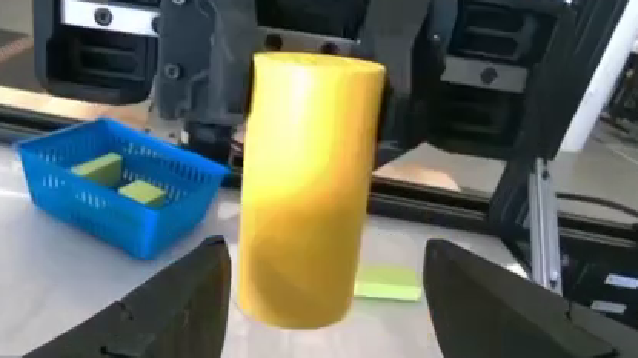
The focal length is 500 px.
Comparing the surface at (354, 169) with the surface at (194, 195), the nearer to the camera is the surface at (354, 169).
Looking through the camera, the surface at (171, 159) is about 47.7 centimeters away.
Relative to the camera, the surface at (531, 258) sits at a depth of 56.1 centimeters.
